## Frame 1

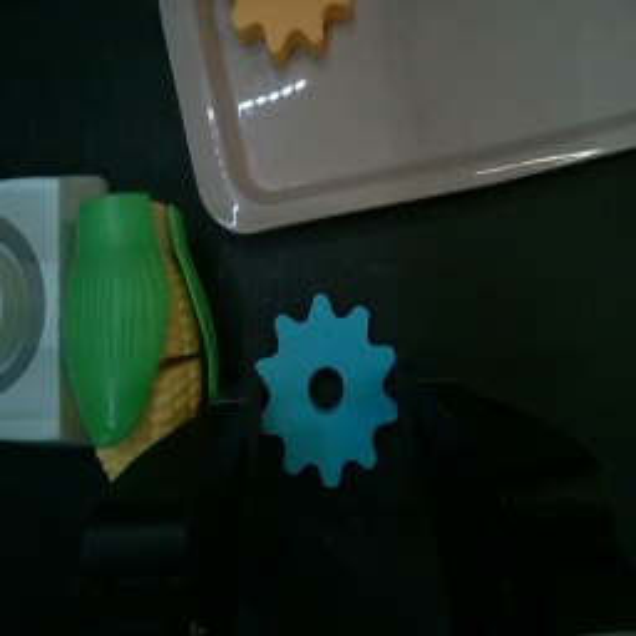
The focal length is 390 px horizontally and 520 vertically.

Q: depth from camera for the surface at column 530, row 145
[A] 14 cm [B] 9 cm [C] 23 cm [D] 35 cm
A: A
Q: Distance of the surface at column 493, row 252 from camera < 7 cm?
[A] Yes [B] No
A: B
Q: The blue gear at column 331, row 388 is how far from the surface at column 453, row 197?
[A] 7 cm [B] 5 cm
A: A
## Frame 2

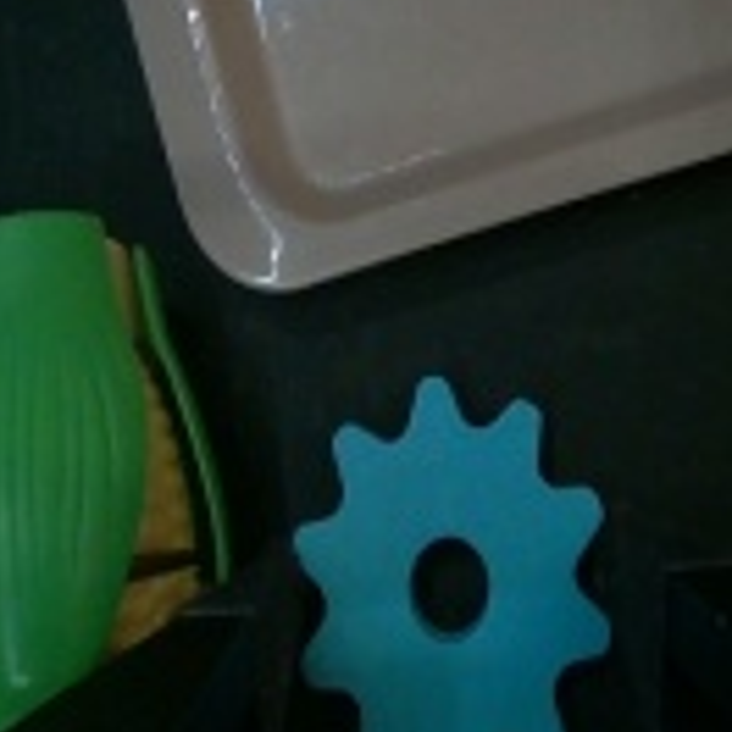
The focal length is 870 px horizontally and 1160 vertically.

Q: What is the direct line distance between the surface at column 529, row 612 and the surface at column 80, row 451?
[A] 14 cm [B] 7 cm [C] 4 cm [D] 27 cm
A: B
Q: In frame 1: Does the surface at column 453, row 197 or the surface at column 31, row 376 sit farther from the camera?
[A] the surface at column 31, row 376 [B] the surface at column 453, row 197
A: B
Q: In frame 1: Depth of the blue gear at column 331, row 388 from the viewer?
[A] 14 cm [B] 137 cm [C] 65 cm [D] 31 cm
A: A
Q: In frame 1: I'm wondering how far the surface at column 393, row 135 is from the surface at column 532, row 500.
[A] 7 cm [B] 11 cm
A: B
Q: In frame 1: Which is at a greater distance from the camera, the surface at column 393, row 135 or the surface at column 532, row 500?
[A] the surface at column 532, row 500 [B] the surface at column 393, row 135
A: B
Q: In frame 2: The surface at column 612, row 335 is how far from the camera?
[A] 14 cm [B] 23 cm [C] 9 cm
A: A
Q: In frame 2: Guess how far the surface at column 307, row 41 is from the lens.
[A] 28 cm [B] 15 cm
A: B
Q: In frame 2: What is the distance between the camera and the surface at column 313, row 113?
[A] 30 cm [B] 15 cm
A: B
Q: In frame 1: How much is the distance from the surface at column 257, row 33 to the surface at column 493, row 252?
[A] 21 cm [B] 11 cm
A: B
